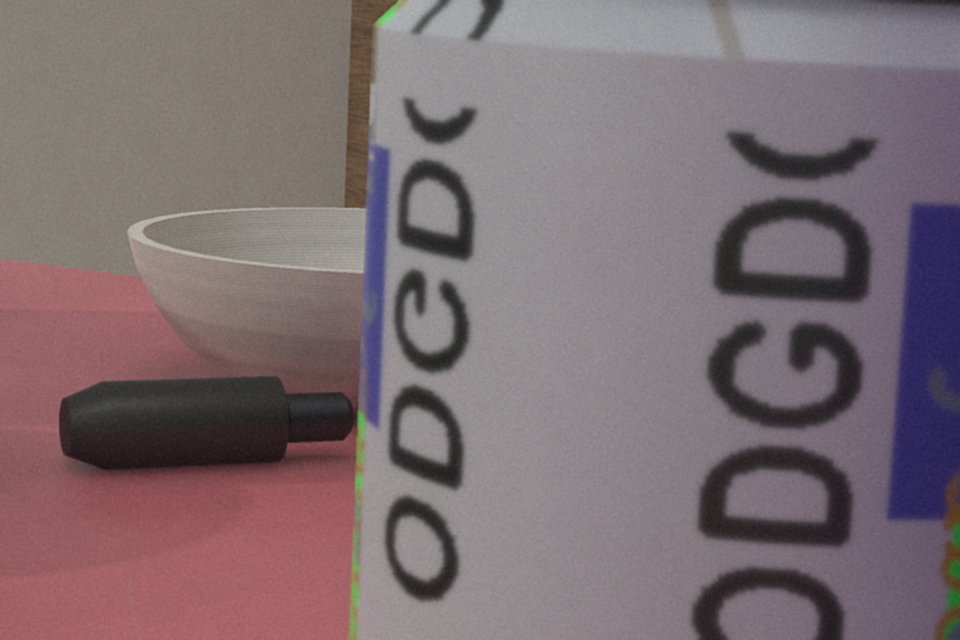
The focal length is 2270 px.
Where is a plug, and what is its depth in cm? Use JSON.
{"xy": [196, 421], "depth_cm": 40.4}
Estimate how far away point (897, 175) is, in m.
0.192
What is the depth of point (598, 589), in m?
0.202
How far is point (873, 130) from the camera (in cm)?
19.1
